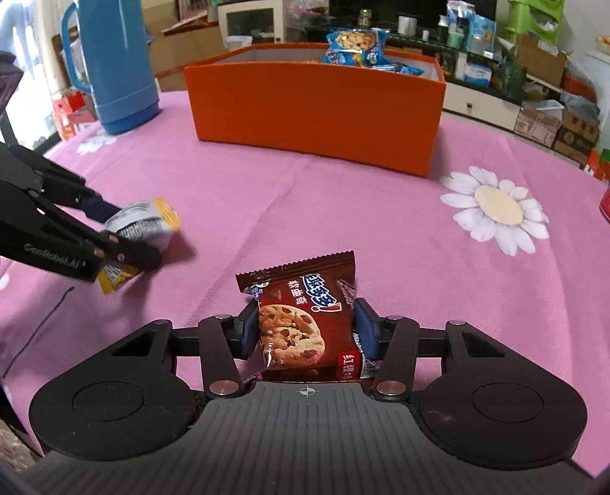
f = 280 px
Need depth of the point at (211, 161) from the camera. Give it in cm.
The depth is 29.8 centimetres.

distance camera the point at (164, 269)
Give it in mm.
190 millimetres.

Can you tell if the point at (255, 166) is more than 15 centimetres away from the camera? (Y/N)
Y

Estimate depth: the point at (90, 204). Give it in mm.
Looks like 175 millimetres.

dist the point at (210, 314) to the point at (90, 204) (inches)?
Looks like 5.4 inches.

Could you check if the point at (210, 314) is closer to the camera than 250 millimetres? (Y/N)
Y

